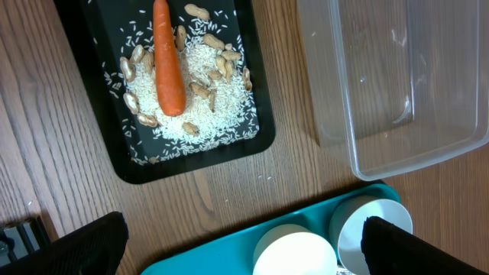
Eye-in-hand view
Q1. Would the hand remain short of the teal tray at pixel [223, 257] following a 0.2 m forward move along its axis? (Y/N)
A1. N

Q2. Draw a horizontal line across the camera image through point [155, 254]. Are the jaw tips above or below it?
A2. above

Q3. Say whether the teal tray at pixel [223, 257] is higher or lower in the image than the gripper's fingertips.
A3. lower

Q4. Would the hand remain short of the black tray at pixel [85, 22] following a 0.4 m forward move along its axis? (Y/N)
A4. N

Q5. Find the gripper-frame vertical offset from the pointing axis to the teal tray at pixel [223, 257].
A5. down 236 mm

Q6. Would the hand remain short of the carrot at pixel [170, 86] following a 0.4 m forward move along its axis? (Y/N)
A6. N

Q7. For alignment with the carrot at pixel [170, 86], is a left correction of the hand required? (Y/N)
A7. Y

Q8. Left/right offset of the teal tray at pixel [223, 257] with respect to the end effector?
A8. left 31 mm

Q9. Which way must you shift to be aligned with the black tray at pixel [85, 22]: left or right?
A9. left

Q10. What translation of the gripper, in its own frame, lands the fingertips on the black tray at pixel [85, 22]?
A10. left 173 mm; up 67 mm; forward 223 mm

